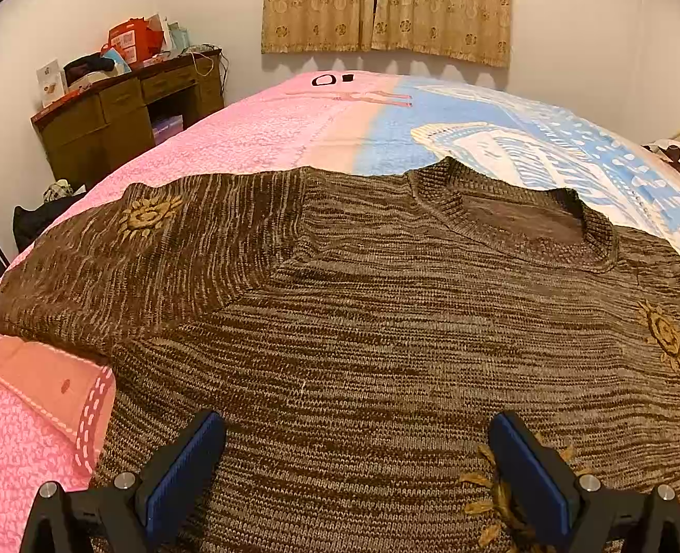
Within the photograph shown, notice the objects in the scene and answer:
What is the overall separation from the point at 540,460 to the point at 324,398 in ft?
0.24

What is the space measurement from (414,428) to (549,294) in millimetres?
106

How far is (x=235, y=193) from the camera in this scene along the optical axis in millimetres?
191

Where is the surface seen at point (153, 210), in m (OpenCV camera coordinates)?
(-0.129, -0.050, 0.191)

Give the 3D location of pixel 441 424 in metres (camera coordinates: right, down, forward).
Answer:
(0.034, 0.048, 0.093)

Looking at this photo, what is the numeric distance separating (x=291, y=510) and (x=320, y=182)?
179 millimetres

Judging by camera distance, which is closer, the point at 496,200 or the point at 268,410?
the point at 268,410

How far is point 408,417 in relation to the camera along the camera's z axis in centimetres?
9.6

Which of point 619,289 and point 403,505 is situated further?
point 619,289

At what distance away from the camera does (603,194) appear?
10.10 inches

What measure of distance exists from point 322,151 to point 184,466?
25.8cm

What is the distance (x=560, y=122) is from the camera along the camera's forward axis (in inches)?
23.57

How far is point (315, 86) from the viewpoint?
0.66 metres

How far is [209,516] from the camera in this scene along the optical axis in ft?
0.24

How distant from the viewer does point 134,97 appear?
3.500ft

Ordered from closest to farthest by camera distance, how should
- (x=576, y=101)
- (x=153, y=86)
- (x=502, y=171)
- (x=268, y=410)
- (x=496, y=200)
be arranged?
(x=268, y=410) → (x=496, y=200) → (x=502, y=171) → (x=153, y=86) → (x=576, y=101)

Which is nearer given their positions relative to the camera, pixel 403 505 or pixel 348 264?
pixel 403 505

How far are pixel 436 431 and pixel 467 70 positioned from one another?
2.06 metres

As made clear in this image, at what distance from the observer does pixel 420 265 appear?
15.6 cm

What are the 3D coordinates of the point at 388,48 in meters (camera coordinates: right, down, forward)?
(0.248, -1.324, 1.476)

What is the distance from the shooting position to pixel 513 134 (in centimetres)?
38.3

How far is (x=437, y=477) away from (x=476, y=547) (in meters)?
0.03

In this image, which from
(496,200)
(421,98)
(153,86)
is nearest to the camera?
(496,200)
